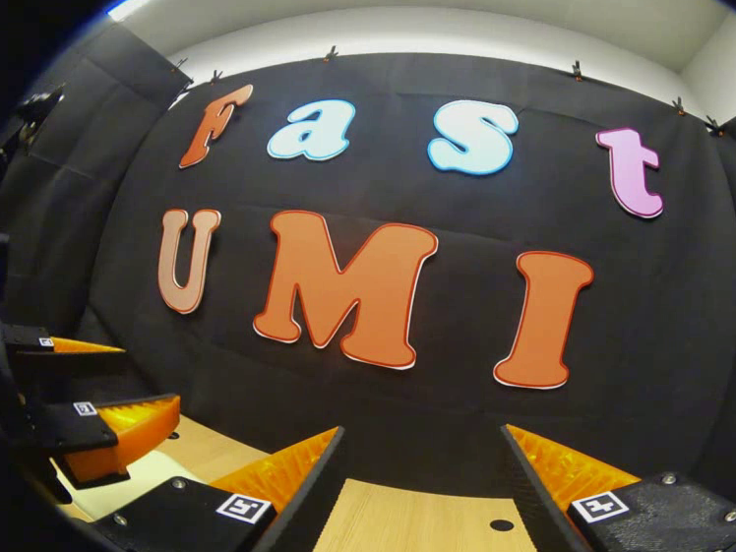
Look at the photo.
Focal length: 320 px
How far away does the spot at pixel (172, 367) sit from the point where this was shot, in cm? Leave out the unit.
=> 73.1
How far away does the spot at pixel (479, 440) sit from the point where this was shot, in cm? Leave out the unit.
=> 52.1
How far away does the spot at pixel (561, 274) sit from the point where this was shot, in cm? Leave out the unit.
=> 51.2
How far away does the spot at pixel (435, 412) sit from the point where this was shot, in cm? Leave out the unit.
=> 54.9
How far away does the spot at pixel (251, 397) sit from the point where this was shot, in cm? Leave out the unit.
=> 66.2
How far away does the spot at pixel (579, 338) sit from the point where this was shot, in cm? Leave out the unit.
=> 48.8
